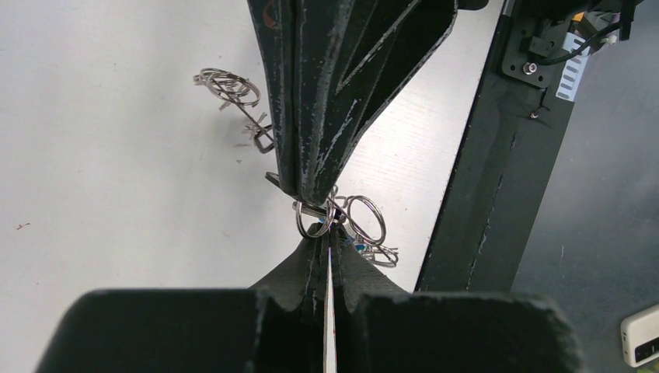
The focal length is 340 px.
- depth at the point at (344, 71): 9.2 cm.
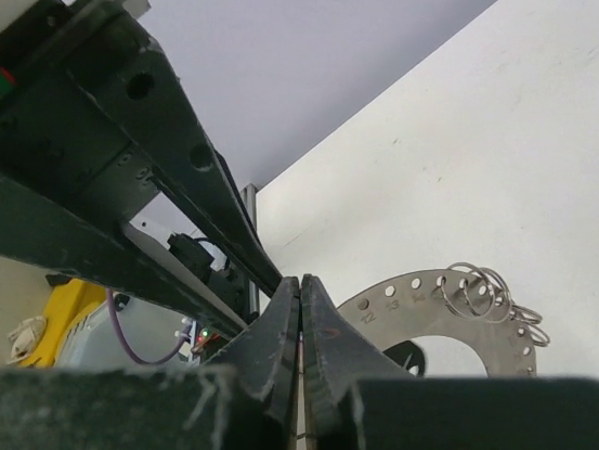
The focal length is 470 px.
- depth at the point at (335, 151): 74.3 cm.
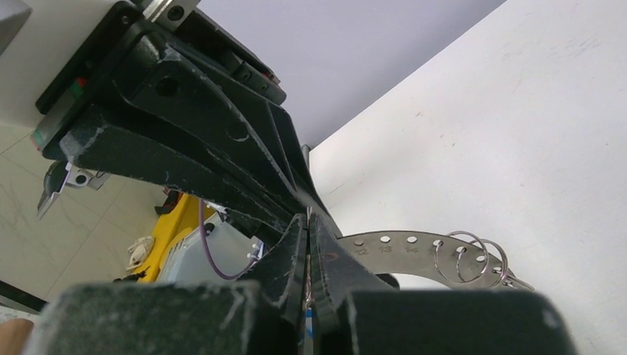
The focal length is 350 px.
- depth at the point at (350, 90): 80.1 cm.
